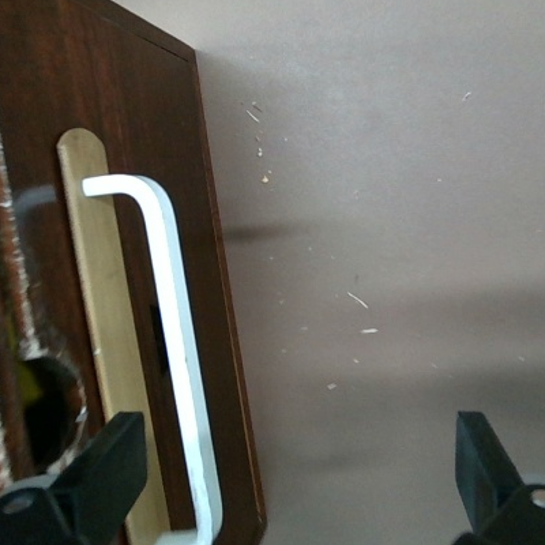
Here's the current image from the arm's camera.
Q: In a sideways sweep starting at the far left edge of the camera view, does the gripper line up with the handle located at (x=154, y=203) after or before its current spot?
A: Before.
Q: If you stood in front of the camera, facing it, which way, right or left, would you turn your head to look straight at the handle located at (x=154, y=203)?
A: Right.
Q: If the gripper sweeps from the far left of the camera view to the far right, does it pass the tan wooden backing strip located at (x=81, y=153) after or before passing its current position?
A: Before.
Q: Would a small pan to the left move the tan wooden backing strip located at (x=81, y=153) closer to the edge of the picture?
A: No.
